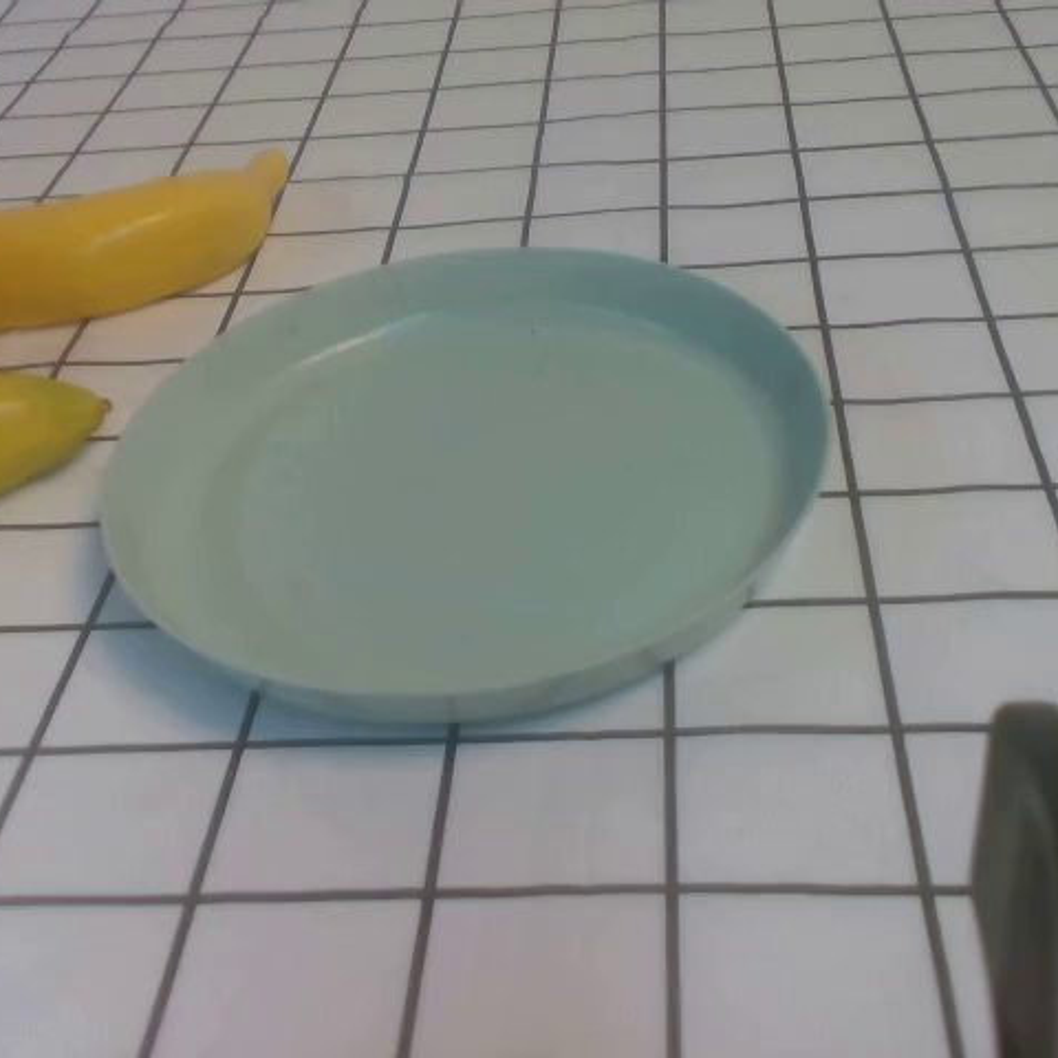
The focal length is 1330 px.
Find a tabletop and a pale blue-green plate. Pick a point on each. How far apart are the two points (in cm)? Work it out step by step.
Tabletop: at (981, 265), depth ≈ 43.9 cm
Pale blue-green plate: at (463, 472), depth ≈ 37.5 cm
Gap in the image plane ≈ 17.9 cm
Depth gap = 43.9 − 37.5 = 6.4 cm
Distance = √(gap in the image plane² + depth gap²) = √(17.9² + 6.4²) = 19.0 cm
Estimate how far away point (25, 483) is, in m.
0.39
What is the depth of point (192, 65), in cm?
64.5
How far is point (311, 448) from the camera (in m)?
0.39
